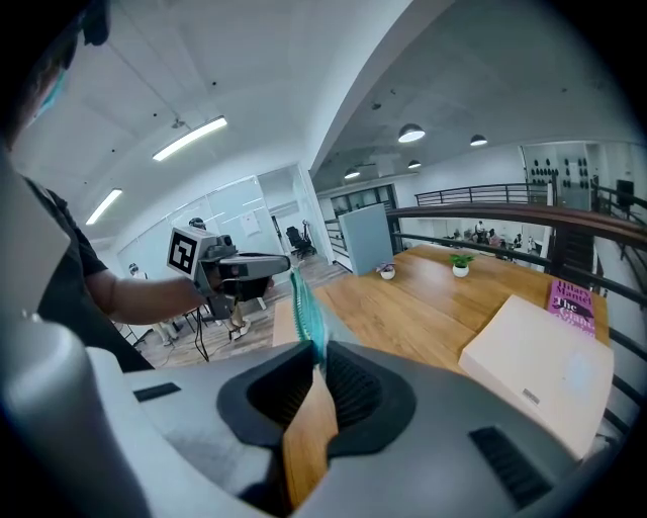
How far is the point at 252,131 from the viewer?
2314 millimetres

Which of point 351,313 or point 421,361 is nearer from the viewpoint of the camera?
point 421,361

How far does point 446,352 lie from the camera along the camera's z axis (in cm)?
27.2

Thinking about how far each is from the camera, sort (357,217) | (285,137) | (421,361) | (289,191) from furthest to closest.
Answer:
(289,191)
(285,137)
(357,217)
(421,361)

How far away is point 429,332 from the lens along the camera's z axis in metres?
0.34

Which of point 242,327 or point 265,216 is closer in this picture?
point 242,327

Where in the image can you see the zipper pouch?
(303, 301)

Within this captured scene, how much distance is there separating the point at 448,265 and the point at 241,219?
3.31 meters

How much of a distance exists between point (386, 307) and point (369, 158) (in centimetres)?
578.0

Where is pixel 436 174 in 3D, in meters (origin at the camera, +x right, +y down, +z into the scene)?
(4.710, -3.772, 4.976)

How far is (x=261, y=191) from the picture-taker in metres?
2.81

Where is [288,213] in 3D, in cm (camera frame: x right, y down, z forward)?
(-134.6, -198.0, 569.9)

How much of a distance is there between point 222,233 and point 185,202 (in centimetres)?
111.7

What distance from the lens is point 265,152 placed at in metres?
2.56

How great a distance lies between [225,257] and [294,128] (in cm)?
362.8

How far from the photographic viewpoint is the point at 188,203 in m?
2.46

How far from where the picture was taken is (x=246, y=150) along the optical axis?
245.0cm

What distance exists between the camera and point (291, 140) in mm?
2580
